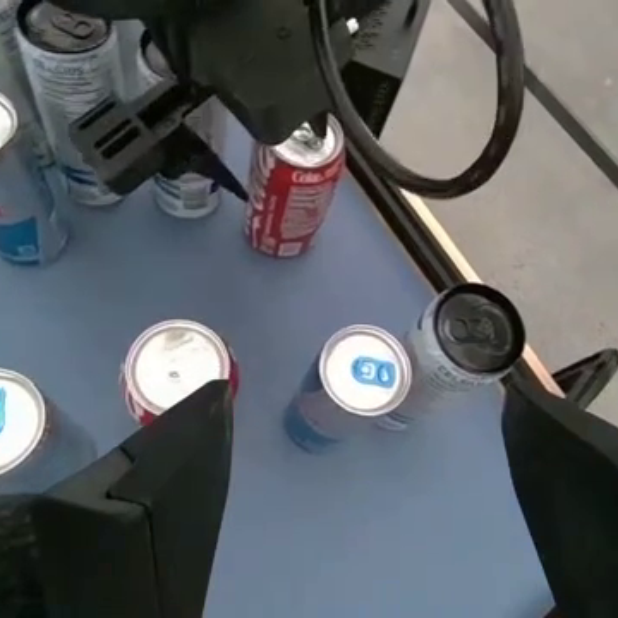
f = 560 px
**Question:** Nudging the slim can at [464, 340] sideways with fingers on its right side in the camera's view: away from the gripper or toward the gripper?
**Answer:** toward the gripper

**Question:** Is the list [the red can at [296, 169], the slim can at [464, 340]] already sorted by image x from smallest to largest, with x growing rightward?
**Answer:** yes

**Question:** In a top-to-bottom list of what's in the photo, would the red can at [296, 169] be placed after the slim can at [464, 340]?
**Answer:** no

